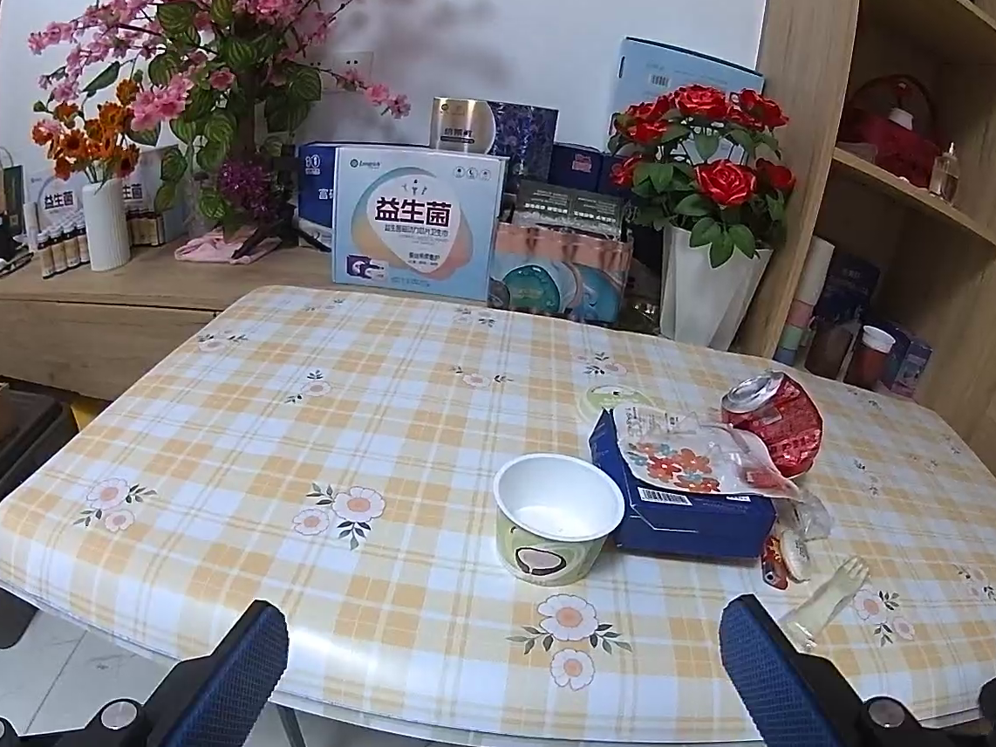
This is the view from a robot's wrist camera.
If a gripper meant to grasp the leftmost of the small red-and-white packet near (787, 553) or the white-and-green cup near (557, 513) in the image slipped onto the other one, which did it end up grasping?
the small red-and-white packet
Would nudging the red can near (779, 421) leftward in the camera's view give it more room from the white-and-green cup near (557, 513)?
no
Sorting the image centre and the small red-and-white packet near (787, 553) by x descending, which comes first, the object or the centre?
the object
